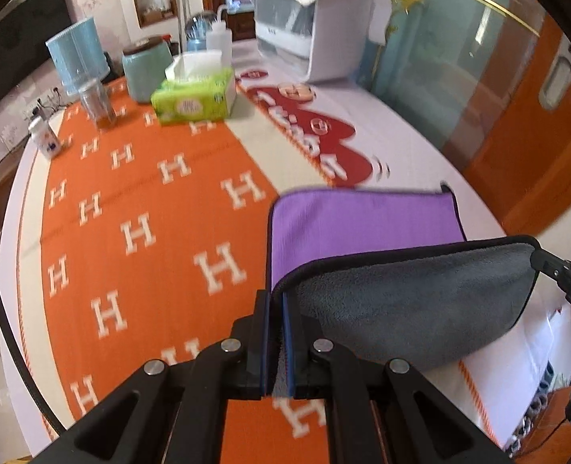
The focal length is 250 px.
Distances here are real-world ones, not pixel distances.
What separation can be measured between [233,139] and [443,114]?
0.443 m

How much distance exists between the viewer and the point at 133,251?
0.854 feet

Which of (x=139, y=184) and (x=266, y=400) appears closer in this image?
(x=266, y=400)

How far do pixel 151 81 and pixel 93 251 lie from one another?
0.353m

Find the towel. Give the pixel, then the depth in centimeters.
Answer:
(356,225), 29.1 centimeters

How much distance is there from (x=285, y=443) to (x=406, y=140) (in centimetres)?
49.3

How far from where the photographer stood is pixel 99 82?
307mm

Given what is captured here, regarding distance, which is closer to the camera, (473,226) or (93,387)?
(93,387)

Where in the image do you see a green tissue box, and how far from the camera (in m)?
(192, 101), 0.342 m

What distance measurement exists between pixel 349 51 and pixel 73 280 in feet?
2.115

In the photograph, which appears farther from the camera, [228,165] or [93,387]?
[228,165]

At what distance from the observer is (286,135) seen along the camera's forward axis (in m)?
0.373

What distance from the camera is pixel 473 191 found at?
355mm

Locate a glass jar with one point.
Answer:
[96,105]

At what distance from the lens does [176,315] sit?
230 mm

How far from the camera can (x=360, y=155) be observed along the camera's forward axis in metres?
0.364

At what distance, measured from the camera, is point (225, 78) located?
348 mm

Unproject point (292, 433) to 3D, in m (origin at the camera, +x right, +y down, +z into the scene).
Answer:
(0.010, 0.193, 0.179)

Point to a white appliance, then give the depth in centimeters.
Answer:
(312, 33), 34.7 centimeters

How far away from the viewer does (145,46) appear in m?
0.320

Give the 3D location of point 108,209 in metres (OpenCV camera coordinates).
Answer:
(-0.254, -0.034, 0.287)

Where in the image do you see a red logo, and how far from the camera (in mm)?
(312, 145), 366 mm
